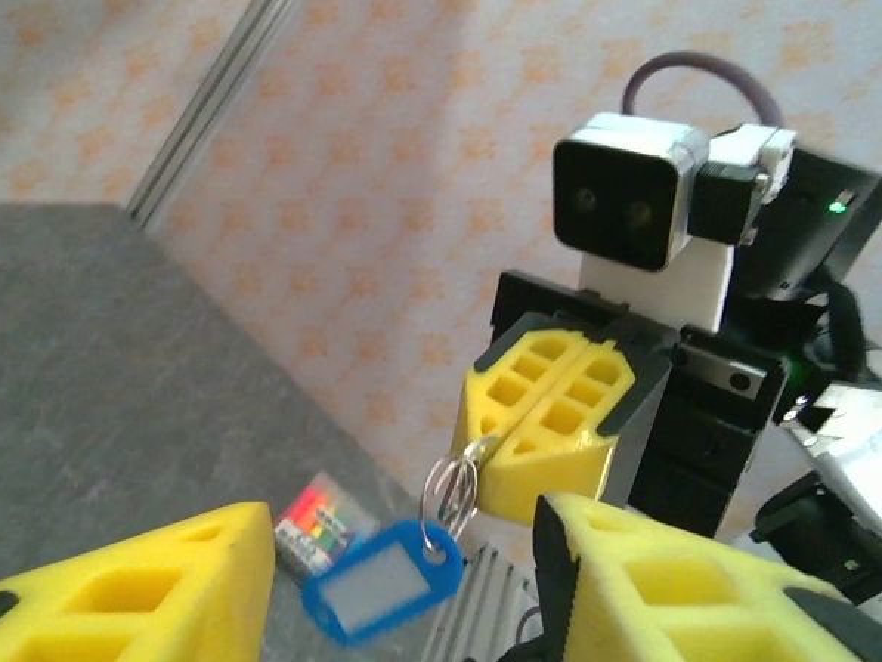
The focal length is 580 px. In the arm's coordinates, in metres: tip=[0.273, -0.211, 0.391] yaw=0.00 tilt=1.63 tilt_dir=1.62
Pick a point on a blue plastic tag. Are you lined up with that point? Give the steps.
Blue plastic tag: pixel (380, 582)
Going straight down, the gripper lands: below the image
Error right in the image ≈ 0.023 m
Error up in the image ≈ 0.032 m
Image right, in the arm's axes = (cos(yaw), sin(yaw)) = (cos(0.00), sin(0.00)) = (1.000, 0.000)
Image up, in the arm's axes = (-sin(yaw), cos(yaw)) = (0.000, 1.000)
Move = error right * image right + error up * image up = 0.023 * (1.000, 0.000) + 0.032 * (0.000, 1.000) = (0.023, 0.032) m
Goal = tip + move = (0.273, -0.211) + (0.023, 0.032) = (0.296, -0.179) m
Distance to move = sqrt(0.023^2 + 0.032^2) = 0.039 m
Lined up (within 0.02 m)? 0.039 >= 0.02, so no
